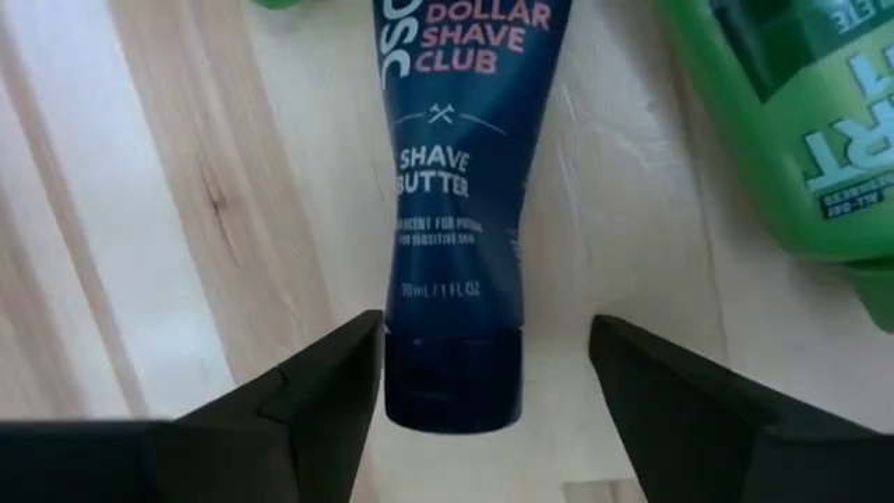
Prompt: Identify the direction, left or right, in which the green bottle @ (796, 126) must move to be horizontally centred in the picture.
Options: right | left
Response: left

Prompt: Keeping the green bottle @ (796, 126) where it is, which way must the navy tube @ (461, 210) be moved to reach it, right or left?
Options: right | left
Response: right

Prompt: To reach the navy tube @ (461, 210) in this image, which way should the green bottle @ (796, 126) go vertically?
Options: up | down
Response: down

